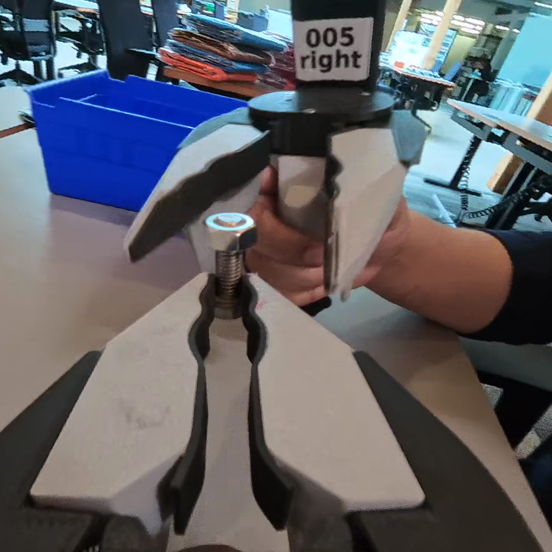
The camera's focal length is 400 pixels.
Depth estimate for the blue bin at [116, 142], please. Depth: 0.387m.
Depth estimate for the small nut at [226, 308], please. Depth: 0.137m.
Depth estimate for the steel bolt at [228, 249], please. Depth: 0.127m.
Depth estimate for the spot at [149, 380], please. Depth: 0.082m.
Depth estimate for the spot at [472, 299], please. Depth: 0.354m.
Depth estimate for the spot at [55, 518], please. Depth: 0.054m.
